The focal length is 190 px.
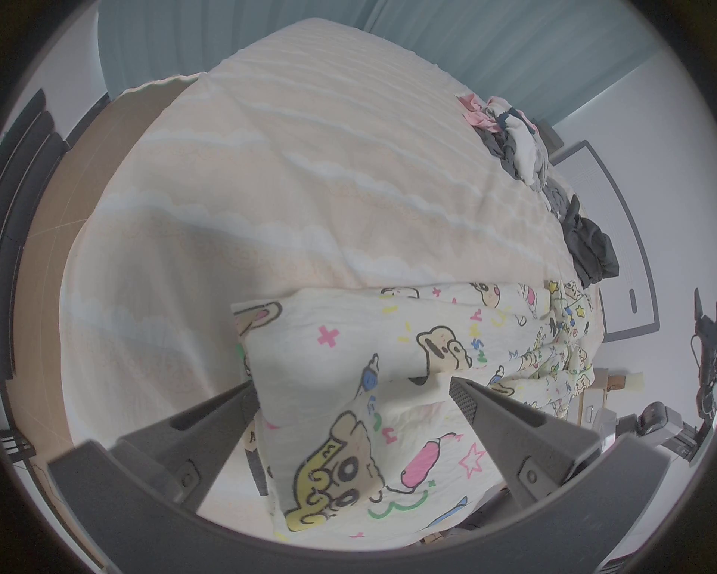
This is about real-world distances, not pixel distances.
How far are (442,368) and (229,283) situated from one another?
12.6 cm

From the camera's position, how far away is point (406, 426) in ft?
0.288

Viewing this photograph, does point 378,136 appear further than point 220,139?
Yes

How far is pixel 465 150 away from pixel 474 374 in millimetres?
350

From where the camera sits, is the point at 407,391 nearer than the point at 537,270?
Yes

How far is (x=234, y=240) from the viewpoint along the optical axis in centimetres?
10.2

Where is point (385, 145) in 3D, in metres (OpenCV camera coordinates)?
(0.030, -0.156, 0.183)

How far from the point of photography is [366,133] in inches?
6.97

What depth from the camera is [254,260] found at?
103mm

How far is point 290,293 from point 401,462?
108 mm

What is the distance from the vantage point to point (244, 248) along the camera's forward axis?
103mm

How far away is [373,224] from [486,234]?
15.4 cm

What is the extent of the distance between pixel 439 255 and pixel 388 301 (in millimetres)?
85

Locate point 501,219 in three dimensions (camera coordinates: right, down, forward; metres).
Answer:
(0.208, -0.098, 0.233)

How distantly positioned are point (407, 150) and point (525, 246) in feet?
0.781

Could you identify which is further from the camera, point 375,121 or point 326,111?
point 375,121

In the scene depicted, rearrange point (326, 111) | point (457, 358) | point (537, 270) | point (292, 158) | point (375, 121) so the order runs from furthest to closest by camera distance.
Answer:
point (537, 270) > point (375, 121) > point (326, 111) > point (292, 158) > point (457, 358)

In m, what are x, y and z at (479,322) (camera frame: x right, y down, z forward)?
(0.088, 0.026, 0.126)

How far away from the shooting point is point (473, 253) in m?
0.177

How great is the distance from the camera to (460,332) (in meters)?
0.114

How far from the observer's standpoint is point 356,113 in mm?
184

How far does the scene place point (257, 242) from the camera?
0.348ft

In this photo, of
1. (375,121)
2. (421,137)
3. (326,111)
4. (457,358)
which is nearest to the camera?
(457,358)
